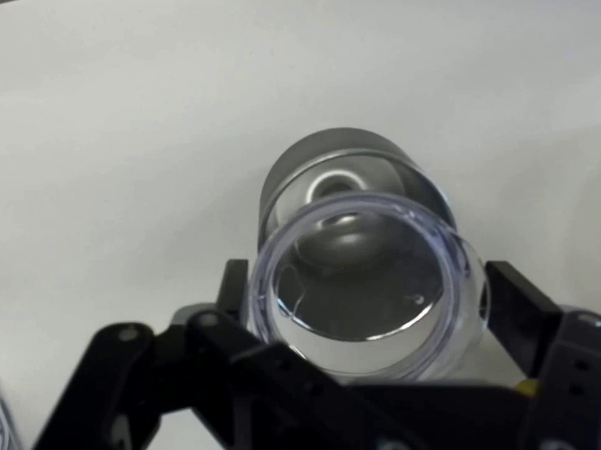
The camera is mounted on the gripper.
3D distance between point (477, 89) and point (598, 79) ... 6.7 cm
3D distance between point (55, 264) and point (537, 405) ... 29.6 cm
3D distance between point (187, 77) and point (260, 50) ... 4.6 cm
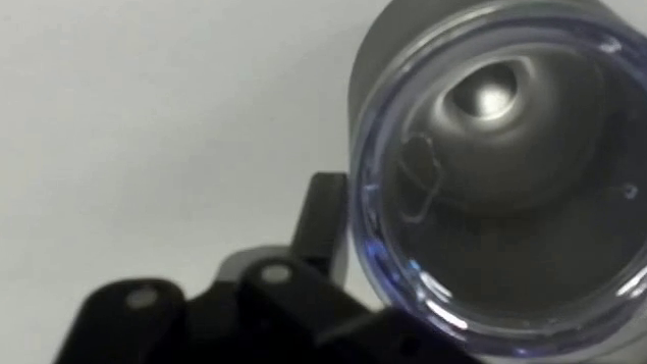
3D distance between point (481, 87) and point (554, 277) ... 10.5 cm
3D distance between point (644, 94) and point (618, 218) ... 3.5 cm
3D distance between point (20, 299) and point (534, 88) ... 21.1 cm
